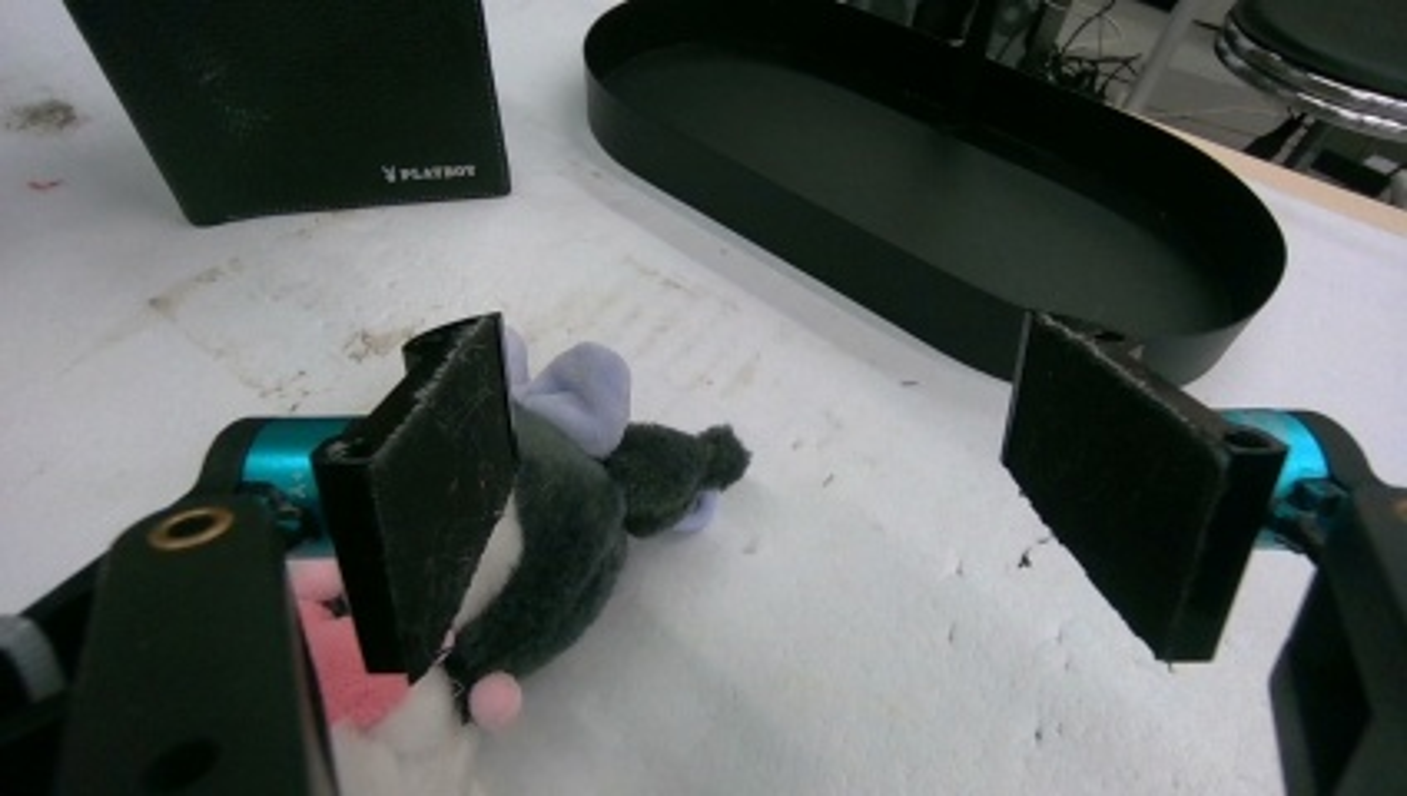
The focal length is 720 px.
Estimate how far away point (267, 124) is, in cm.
24.4
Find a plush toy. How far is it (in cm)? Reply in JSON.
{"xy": [622, 479], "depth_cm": 16.0}
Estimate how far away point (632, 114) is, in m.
0.284
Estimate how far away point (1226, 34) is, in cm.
85.7
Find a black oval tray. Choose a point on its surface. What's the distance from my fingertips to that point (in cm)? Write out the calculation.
Where the fingertips would meet: at (759, 439), depth ≈ 11.2 cm
Black oval tray: at (954, 190), depth ≈ 31.2 cm
Ahead = object depth - fingertip depth = 31.2 - 11.2 = 20.0 cm
Right of the fingertips ≈ 10.0 cm
Down from the fingertips ≈ -9.6 cm
Total distance = √(ahead² + right² + down²) = √(20.0² + 10.0² + (-9.6)²) = 24.3 cm
